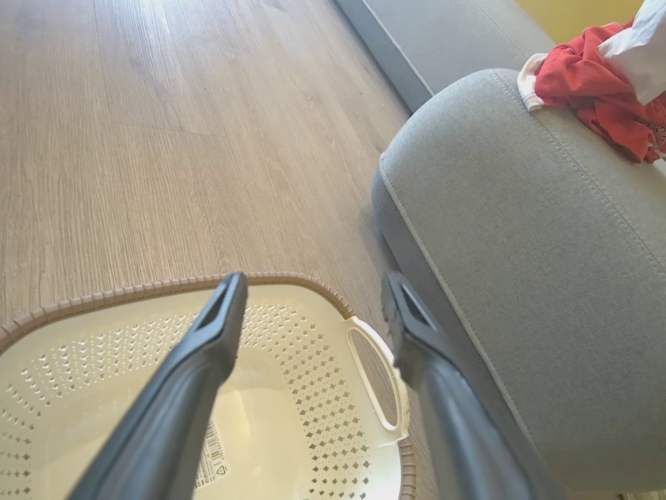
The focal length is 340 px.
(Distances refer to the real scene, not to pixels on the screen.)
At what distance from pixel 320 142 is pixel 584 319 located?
57.8cm

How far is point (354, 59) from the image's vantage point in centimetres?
109.5

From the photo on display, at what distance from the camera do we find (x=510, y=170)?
0.427 m

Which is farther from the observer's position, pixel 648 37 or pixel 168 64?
pixel 168 64

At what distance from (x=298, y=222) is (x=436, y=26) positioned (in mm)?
754

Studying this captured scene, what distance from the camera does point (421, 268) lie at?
1.791 ft

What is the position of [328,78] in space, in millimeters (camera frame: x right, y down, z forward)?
(-15, -482, 933)

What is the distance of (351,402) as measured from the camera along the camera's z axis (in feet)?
1.119

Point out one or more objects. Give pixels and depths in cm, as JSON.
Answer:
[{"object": "clothing", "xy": [612, 104], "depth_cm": 40.2}, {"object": "seat", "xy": [577, 278], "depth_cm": 38.3}]

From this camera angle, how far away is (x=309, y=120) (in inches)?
30.44

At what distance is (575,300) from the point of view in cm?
38.5

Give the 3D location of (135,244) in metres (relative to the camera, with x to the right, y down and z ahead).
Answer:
(-0.254, -0.008, 0.425)

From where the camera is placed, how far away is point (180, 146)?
541 mm

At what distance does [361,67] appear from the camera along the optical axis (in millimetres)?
1095

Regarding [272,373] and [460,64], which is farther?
[460,64]

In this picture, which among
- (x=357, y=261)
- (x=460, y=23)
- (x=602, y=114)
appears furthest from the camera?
(x=460, y=23)

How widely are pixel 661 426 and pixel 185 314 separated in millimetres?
479

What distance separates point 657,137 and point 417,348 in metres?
0.535
